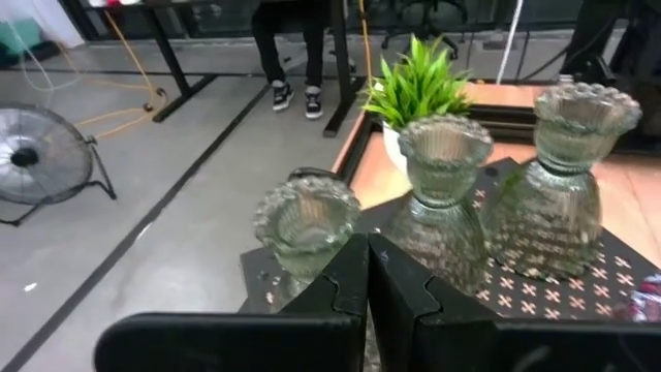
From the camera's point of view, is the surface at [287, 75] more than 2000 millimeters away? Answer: Yes
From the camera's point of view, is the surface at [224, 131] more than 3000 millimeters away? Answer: No
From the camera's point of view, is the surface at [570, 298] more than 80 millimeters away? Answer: Yes
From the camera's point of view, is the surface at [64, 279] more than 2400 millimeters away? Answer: No
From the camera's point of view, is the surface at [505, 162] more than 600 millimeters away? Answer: No
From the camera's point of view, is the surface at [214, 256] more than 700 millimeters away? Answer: Yes
